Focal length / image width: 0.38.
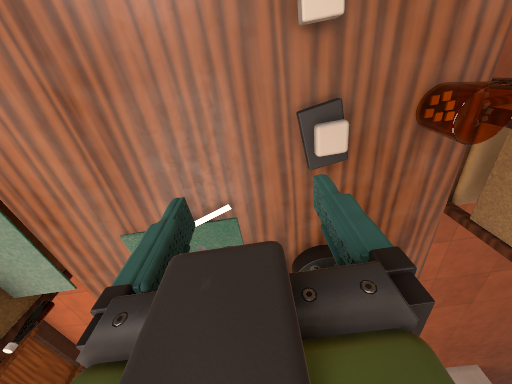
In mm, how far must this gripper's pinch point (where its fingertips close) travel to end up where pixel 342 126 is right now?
281

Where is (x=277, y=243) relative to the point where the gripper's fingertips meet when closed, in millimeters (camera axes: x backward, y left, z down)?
(104, -10, 6)

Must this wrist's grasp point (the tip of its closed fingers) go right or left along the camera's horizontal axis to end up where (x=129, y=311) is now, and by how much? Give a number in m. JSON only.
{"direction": "left", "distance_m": 0.038}

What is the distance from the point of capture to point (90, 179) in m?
0.439

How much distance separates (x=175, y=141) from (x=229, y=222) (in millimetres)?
219

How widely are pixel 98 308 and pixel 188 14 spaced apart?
0.386 m

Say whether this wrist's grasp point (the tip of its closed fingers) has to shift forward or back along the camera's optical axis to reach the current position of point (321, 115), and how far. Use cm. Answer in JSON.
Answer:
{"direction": "forward", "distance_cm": 21.2}

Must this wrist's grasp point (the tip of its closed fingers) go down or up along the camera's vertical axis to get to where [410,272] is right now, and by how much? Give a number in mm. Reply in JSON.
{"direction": "down", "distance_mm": 22}

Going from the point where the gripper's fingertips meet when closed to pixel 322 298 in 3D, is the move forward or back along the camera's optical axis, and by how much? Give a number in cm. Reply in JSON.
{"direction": "back", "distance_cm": 9.7}

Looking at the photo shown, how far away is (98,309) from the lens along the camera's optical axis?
0.081 metres

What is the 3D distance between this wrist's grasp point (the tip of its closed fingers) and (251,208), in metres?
0.333

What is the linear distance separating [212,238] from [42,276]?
50.3cm

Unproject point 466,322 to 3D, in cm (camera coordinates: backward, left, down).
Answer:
(-227.3, -231.4, 143.5)

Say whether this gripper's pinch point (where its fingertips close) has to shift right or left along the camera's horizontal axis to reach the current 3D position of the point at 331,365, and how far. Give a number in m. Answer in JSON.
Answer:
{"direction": "right", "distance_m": 0.021}

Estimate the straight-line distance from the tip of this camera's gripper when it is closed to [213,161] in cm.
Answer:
29.0

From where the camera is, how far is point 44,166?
422 mm

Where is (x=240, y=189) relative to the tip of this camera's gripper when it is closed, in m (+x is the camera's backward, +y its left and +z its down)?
(-0.305, 0.031, -0.013)

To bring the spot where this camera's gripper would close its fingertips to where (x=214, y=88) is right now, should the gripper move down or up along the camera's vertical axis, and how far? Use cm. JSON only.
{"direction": "up", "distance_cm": 18.7}

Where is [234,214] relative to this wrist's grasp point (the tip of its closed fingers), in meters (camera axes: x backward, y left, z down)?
(-0.339, 0.048, 0.047)

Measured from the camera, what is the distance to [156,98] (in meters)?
0.364
